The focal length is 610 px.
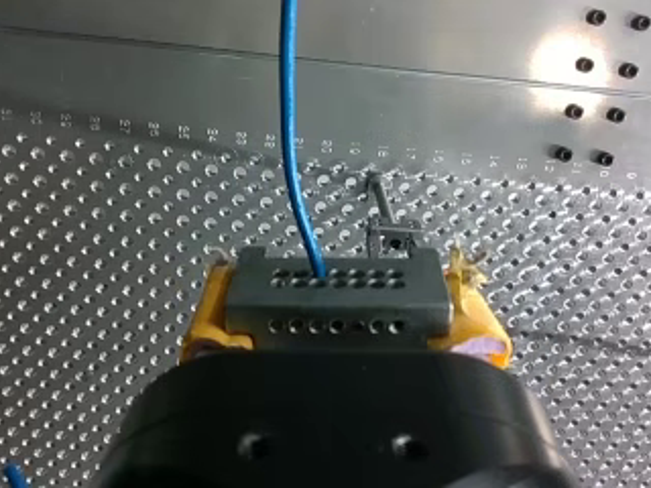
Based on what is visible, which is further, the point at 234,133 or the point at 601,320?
the point at 601,320

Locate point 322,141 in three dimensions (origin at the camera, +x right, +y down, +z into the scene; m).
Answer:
(-0.002, -0.072, 0.430)

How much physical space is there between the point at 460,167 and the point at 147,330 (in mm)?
272

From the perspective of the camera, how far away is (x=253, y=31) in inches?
15.89

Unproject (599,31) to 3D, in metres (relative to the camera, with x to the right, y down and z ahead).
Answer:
(0.181, -0.140, 0.403)

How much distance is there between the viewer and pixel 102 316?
48.0 cm

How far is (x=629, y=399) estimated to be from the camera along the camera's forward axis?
50.7cm

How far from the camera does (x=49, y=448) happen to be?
0.526 metres

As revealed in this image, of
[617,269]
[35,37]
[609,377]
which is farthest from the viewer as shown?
[609,377]

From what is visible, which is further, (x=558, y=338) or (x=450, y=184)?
(x=558, y=338)

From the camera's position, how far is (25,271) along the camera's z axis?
18.33 inches

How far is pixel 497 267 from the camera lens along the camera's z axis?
18.30 inches

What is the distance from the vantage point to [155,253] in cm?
46.0

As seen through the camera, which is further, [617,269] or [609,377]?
[609,377]

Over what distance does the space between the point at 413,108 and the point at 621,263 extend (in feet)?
0.661

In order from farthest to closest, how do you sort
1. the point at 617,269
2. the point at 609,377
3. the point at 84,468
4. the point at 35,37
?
the point at 84,468
the point at 609,377
the point at 617,269
the point at 35,37

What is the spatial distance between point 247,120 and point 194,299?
0.480 feet

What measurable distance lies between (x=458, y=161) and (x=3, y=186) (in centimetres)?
32.6

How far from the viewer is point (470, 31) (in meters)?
0.403

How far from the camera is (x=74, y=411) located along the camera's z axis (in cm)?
51.2

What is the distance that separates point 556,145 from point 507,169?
0.037 metres

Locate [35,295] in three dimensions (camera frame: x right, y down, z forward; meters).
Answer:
(-0.223, 0.040, 0.475)
